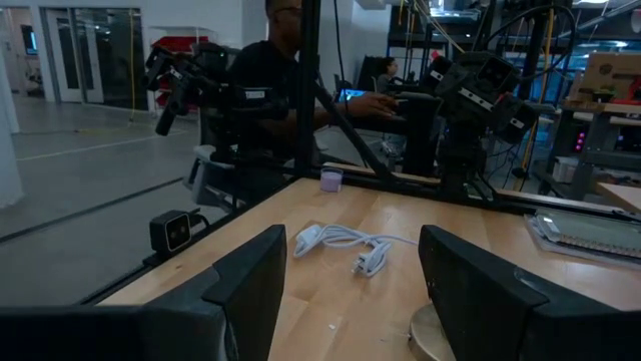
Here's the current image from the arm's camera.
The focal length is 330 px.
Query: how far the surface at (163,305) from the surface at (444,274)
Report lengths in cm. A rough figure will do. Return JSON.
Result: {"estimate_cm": 7}
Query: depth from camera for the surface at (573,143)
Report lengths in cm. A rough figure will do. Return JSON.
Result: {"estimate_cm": 263}
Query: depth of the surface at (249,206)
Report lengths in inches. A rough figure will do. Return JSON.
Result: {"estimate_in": 24}
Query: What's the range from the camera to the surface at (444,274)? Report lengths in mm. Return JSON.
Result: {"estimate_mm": 88}
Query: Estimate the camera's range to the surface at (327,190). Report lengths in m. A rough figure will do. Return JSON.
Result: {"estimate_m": 0.72}
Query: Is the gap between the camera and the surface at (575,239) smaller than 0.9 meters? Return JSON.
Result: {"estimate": true}
